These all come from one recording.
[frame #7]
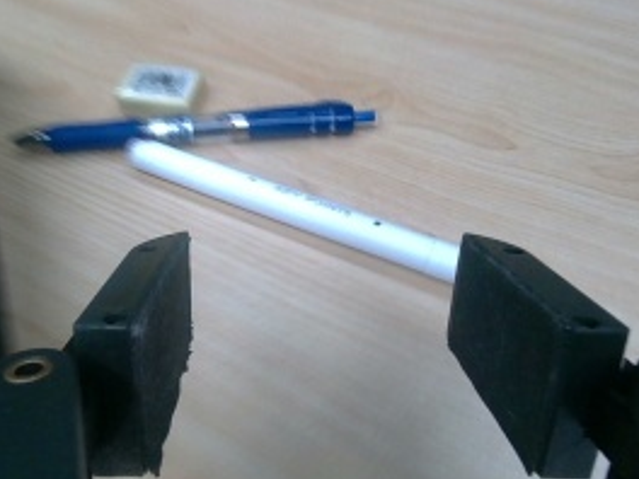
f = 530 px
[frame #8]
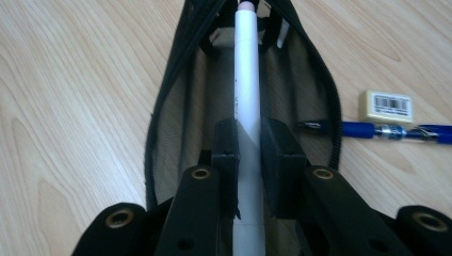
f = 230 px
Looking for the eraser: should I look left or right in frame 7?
left
